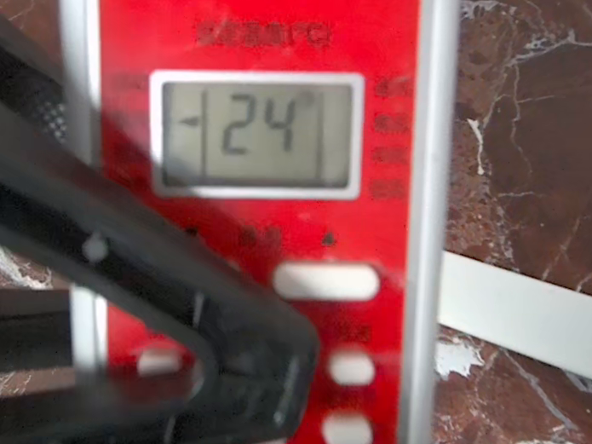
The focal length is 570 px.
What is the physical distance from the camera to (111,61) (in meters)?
0.071

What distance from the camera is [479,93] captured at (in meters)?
0.284

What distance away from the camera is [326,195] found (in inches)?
3.06

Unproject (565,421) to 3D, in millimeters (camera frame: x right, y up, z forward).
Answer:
(101, -69, 241)

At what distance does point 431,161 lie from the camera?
7.9cm

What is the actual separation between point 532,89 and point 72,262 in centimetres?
26.3

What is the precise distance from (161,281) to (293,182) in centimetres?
2.1

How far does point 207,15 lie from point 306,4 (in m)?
0.013

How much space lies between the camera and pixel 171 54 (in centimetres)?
7.1

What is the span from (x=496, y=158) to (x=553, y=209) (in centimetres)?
3.1

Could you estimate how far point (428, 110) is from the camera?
0.077 metres

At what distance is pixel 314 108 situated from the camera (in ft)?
0.245

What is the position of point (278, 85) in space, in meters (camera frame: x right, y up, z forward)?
(-0.003, 0.017, 0.073)

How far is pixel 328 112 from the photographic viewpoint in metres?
0.075

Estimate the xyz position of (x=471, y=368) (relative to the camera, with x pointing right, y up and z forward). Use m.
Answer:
(0.070, -0.054, 0.253)

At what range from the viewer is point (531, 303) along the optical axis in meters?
0.250

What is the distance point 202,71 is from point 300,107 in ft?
0.044

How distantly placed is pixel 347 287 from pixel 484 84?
23.2 cm

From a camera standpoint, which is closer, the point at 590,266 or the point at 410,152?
the point at 410,152
